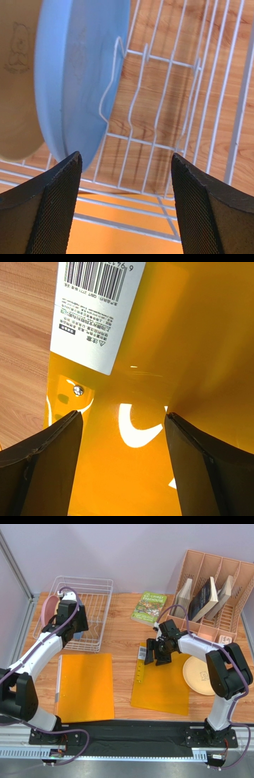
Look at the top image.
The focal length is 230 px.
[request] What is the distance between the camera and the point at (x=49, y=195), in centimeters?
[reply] 8.7
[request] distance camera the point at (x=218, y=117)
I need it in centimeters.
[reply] 32.1
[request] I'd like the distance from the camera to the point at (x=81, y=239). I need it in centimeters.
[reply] 29.4
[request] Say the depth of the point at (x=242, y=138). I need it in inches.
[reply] 12.6
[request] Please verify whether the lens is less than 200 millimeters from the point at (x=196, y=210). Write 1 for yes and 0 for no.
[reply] 1
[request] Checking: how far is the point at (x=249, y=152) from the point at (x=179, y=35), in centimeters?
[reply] 19.3
